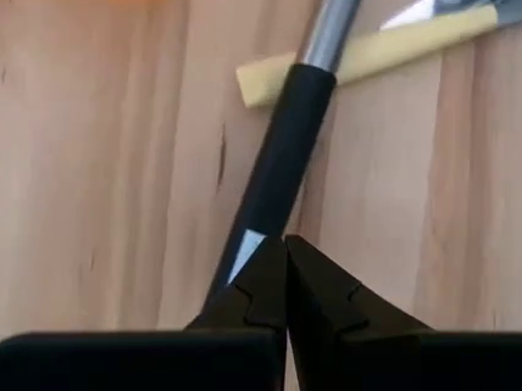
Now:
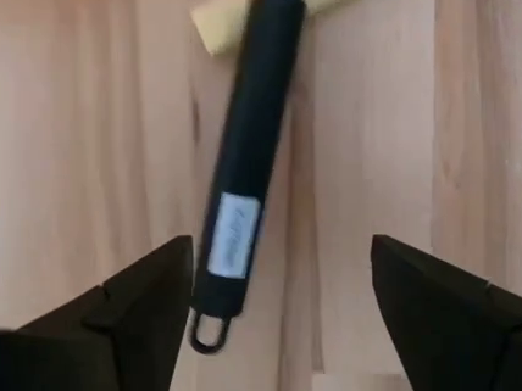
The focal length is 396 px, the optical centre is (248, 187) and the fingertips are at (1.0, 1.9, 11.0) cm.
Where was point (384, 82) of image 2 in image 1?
[391, 148]
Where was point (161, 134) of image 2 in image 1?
[190, 167]
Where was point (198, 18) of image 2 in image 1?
[241, 76]
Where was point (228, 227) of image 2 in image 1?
[247, 258]
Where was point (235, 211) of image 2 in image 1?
[254, 245]
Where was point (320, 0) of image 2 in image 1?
[347, 74]
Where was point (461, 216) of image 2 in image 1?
[443, 273]
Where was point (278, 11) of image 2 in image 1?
[314, 81]
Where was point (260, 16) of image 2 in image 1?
[298, 83]
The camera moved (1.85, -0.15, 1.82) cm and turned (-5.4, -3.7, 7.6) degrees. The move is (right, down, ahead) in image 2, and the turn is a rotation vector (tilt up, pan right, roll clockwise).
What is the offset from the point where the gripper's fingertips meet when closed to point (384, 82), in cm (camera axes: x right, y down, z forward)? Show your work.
Same point in image 1: (391, 148)
Lens distortion: small
With the camera's turn undone = (391, 148) rotated by (5.4, 3.7, -7.6) degrees = (414, 87)
Parallax in x = 414 - 384 = 30 px
Pixels from centre = 414 - 248 = 166 px
Depth = (focal length * move right - pixels from centre * move ahead) / parallax = (396 * 1.85 - 166 * 1.82) / 30 = (732.6 - 302.12) / 30 = 430.48 / 30 = 14.3 cm
Right of the camera = (x - centre x) * depth / focal length = (384 - 248) * 14.3 / 396 = 4.9 cm
Down from the camera = (y - centre y) * depth / focal length = (82 - 187) * 14.3 / 396 = -3.8 cm
Offset = (right, down, depth) - fingertips = (4.9, -3.8, 14.3) - (1.0, 1.9, 11.0) = (3.9, -5.7, 3.3) cm
Would the fingertips close on that exact spot? no
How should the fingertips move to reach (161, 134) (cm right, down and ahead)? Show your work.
Same point in image 1: (190, 167)
Lens distortion: small
With the camera's turn undone = (190, 167) rotated by (5.4, 3.7, -7.6) degrees = (211, 136)
Parallax in x = 211 - 161 = 50 px
Pixels from centre = 211 - 248 = -37 px
Depth = (focal length * move right - pixels from centre * move ahead) / parallax = (396 * 1.85 - (-37) * 1.82) / 50 = (732.6 - (-67.34)) / 50 = 799.94 / 50 = 16.0 cm
Right of the camera = (x - centre x) * depth / focal length = (161 - 248) * 16.0 / 396 = -3.5 cm
Down from the camera = (y - centre y) * depth / focal length = (134 - 187) * 16.0 / 396 = -2.1 cm
Offset = (right, down, depth) - fingertips = (-3.5, -2.1, 16.0) - (1.0, 1.9, 11.0) = (-4.5, -4.0, 5.0) cm
Would the fingertips close on that exact spot? no
